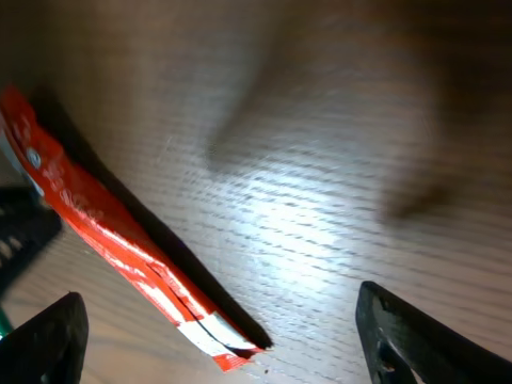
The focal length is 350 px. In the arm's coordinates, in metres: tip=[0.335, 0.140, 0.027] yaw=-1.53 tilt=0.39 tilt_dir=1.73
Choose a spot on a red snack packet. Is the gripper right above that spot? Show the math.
Red snack packet: at (86, 206)
Going straight down, the gripper lands at: (254, 238)
Gap right in the image ≈ -0.064 m
Gap up in the image ≈ 0.008 m
Image right, in the arm's axes = (cos(yaw), sin(yaw)) = (cos(-1.53), sin(-1.53)) = (0.041, -0.999)
Image up, in the arm's axes = (-sin(yaw), cos(yaw)) = (0.999, 0.041)
Move = gap right × image right + gap up × image up = -0.064 × (0.041, -0.999) + 0.008 × (0.999, 0.041) = (0.005, 0.064) m
Target = tip + move = (0.335, 0.140) + (0.005, 0.064) = (0.340, 0.204) m
Length of the move = √(0.005² + 0.064²) = 0.064 m
Lined up (within 0.02 m)? 0.064 ≥ 0.02, so no
